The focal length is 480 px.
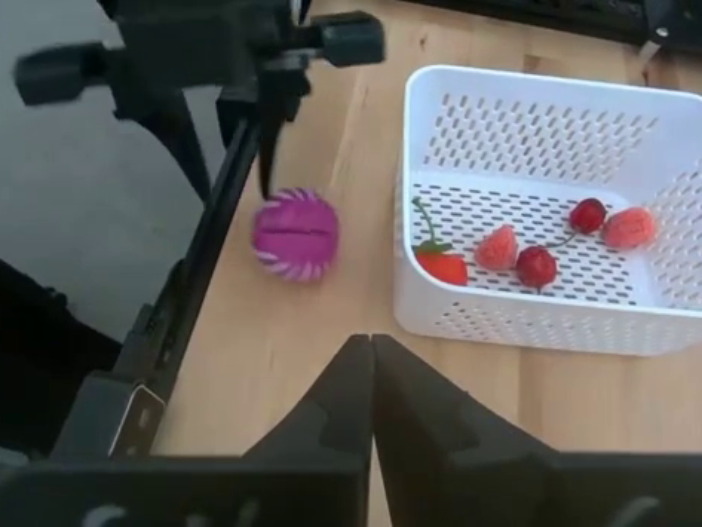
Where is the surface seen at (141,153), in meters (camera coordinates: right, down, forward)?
(-0.596, -0.312, 1.343)

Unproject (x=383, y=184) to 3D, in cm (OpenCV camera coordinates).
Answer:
(2.3, -5.7, 34.9)

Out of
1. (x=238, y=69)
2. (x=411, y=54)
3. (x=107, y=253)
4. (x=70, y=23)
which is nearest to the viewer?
(x=238, y=69)

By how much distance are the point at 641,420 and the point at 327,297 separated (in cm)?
19.8

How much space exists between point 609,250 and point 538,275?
74mm

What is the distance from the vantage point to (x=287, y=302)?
29.8cm

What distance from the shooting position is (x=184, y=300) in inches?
11.48

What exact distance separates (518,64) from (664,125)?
15.8 cm

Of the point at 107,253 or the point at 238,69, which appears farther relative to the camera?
the point at 107,253

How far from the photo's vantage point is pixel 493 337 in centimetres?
28.5

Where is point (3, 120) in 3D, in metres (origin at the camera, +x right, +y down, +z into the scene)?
(-1.016, -0.417, 1.356)

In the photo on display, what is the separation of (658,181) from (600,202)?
41 millimetres

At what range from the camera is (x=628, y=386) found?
29.4 centimetres

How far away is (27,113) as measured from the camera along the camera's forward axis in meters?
1.378

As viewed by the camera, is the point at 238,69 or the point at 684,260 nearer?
the point at 238,69

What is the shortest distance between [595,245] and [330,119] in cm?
21.4

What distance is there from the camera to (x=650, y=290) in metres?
0.325

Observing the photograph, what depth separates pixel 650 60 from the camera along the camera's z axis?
0.446 metres

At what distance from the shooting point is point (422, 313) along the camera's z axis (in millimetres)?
263

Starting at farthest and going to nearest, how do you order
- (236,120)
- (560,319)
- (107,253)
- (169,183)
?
(169,183) → (107,253) → (236,120) → (560,319)

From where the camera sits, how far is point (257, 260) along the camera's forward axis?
1.017 ft

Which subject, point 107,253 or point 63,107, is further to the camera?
point 63,107

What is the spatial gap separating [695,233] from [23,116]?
164.4cm
